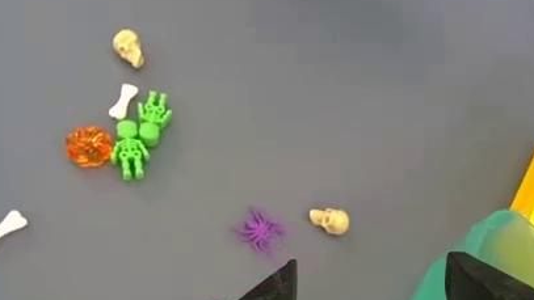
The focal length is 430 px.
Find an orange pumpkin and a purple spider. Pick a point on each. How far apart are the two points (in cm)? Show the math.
Orange pumpkin: at (87, 146), depth ≈ 23.1 cm
Purple spider: at (259, 232), depth ≈ 25.0 cm
Gap across the image ≈ 10.4 cm
Depth gap = 25.0 - 23.1 = 1.9 cm
Total distance = sqrt(gap across the image^2 + depth gap^2) = sqrt(10.4^2 + 1.9^2) = 10.6 cm
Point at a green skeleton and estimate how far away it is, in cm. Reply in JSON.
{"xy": [142, 130], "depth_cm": 24.2}
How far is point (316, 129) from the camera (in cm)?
29.7
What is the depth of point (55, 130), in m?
0.236
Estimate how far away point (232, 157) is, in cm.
26.7
